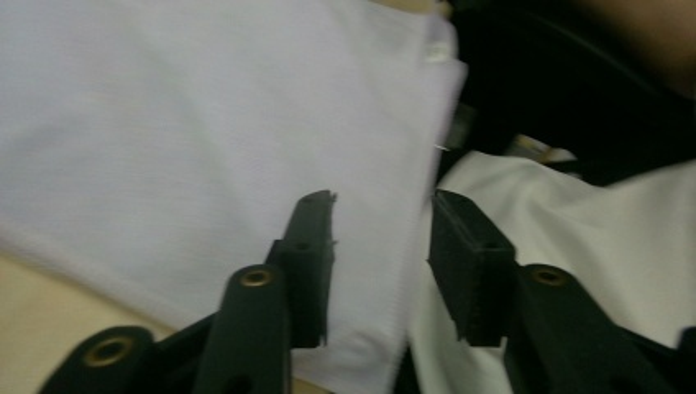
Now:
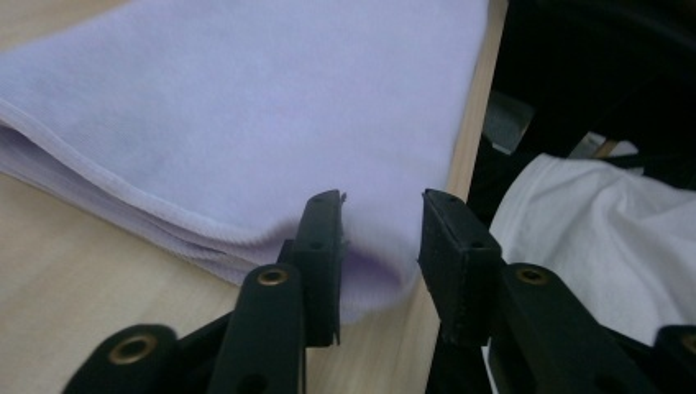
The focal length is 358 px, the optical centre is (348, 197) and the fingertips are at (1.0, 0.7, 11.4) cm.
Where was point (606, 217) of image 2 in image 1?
[528, 209]
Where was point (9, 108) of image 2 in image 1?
out of view
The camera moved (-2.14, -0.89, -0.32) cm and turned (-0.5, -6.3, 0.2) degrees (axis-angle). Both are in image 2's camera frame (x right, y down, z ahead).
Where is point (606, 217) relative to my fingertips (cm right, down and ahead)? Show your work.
Same point in image 1: (528, 209)
Lens distortion: small
Corrected for the turn = (528, 209) rotated by (0.5, 6.3, -0.2) degrees = (580, 206)
Parallax in x = 580 - 606 = -26 px
Pixels from centre = 580 - 348 = 232 px
Depth = (focal length · move right - pixels from centre · move ahead) / parallax = (358 · (-2.14) - 232 · (-0.32)) / (-26) = (-766.12 - (-74.24)) / (-26) = -691.88 / (-26) = 26.6 cm
Right of the camera ≈ 19.4 cm
Down from the camera ≈ 1.5 cm
Offset = (right, down, depth) - fingertips = (19.4, 1.5, 26.6) - (1.0, 0.7, 11.4) = (18.4, 0.8, 15.2) cm
If I closed now, would that point be between the fingertips? no
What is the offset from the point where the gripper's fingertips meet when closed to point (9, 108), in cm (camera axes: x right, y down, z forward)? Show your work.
Same point in image 1: out of view, so can't triangulate
Depth by eye ≈ 11.8 cm
Right of the camera = (x - centre x) · depth / focal length = (9 - 348) · 11.8 / 358 = -11.2 cm
Down from the camera = (y - centre y) · depth / focal length = (108 - 197) · 11.8 / 358 = -2.9 cm
Offset = (right, down, depth) - fingertips = (-11.2, -2.9, 11.8) - (1.0, 0.7, 11.4) = (-12.2, -3.6, 0.4) cm
If I closed now, would that point be between the fingertips? no
